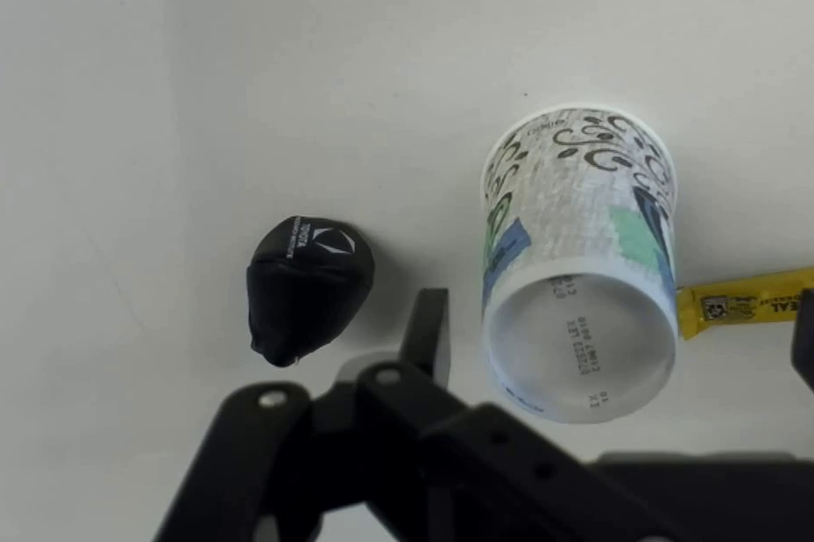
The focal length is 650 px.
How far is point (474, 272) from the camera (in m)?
0.324
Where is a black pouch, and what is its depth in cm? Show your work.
Position in the image: (310, 286)
Opposite edges: (257, 352), (345, 223)
Size in pixels = sqrt((345 - 257)**2 + (352 - 223)**2) = 156 px
Real size ~ 6.9 cm
Distance from the camera = focal length * real size / size in pixels = 650 * 6.9 / 156 = 28.8 cm
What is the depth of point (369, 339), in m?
0.352
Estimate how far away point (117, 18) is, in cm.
27.8
